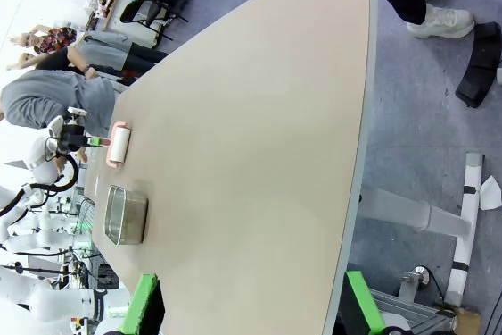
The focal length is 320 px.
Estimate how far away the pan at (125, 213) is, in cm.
68.1
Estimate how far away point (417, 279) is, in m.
0.97
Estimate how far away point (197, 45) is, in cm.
61.4
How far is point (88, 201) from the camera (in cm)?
233.2
